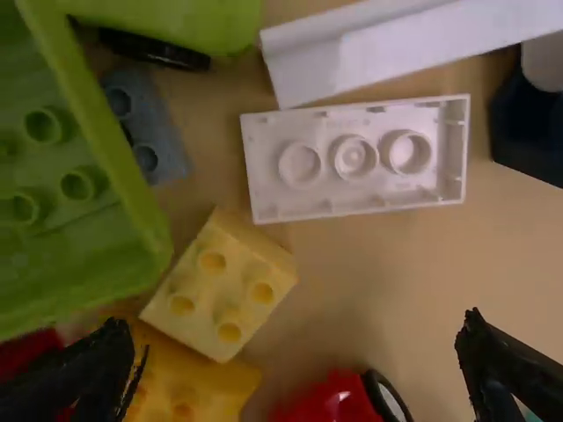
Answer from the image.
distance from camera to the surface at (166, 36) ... 75 mm
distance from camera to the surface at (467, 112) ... 96 mm
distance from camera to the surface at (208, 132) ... 110 mm
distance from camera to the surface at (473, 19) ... 66 mm
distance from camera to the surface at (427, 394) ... 145 mm
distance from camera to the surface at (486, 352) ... 87 mm
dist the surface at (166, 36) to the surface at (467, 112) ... 81 mm
